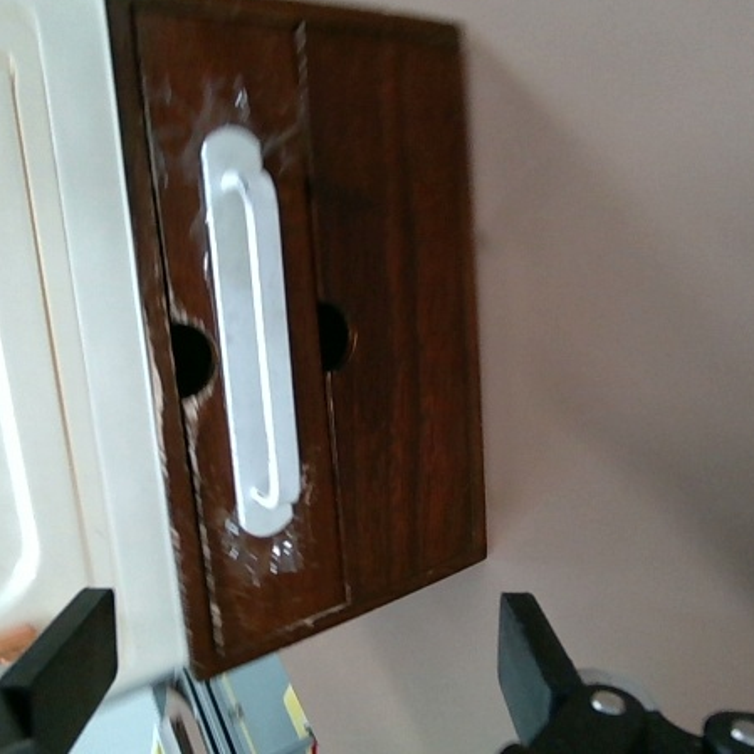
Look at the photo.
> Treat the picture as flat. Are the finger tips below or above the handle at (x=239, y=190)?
below
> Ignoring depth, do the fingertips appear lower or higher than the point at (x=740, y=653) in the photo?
higher
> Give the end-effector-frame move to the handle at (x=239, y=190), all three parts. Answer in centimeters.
left: 4.0, up: 10.7 and forward: 16.4
